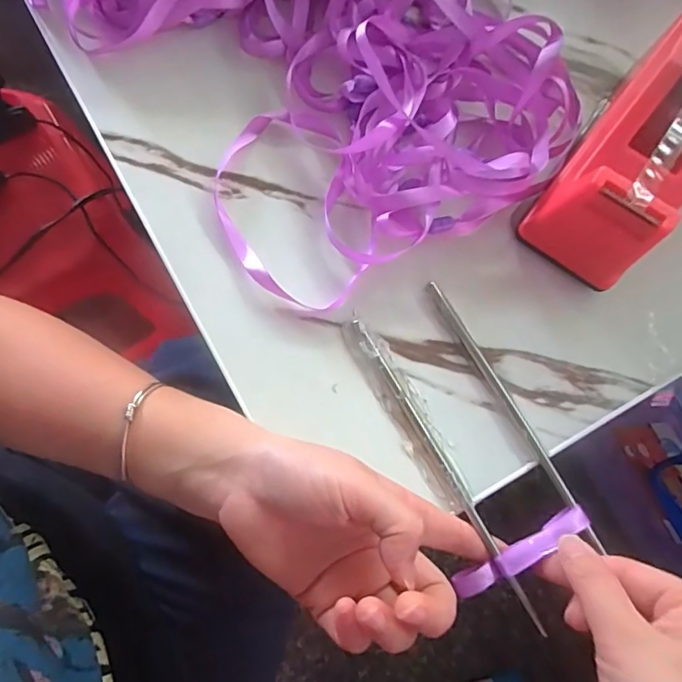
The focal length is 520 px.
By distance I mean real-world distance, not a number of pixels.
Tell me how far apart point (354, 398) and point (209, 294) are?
0.10 meters

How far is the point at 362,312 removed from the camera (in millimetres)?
299

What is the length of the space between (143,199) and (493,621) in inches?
37.05

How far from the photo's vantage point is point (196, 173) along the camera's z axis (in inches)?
12.12

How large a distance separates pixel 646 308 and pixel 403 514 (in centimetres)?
20.0

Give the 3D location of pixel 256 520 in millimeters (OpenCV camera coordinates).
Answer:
(-41, 82, 239)

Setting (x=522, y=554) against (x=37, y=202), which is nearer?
(x=522, y=554)

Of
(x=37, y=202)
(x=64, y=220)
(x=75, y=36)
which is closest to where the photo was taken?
(x=75, y=36)

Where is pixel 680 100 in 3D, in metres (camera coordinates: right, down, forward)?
(0.167, -0.121, 0.272)

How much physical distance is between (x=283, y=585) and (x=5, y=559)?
12.7 centimetres

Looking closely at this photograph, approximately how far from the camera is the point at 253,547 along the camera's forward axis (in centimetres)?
24.3

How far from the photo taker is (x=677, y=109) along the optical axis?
0.895ft

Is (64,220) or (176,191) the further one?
(64,220)

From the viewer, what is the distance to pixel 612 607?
0.23 metres

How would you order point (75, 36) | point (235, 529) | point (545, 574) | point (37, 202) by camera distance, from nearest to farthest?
point (235, 529), point (545, 574), point (75, 36), point (37, 202)

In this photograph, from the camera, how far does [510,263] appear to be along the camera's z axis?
12.54 inches

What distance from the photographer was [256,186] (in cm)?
31.1

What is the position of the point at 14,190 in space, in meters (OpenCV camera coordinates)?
(-0.400, -0.185, 0.590)

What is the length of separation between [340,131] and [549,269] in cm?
15.1

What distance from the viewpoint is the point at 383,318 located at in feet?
0.99

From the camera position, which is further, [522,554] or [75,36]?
[75,36]

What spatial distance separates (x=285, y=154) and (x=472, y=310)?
0.15 metres

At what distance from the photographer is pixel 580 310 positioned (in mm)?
315
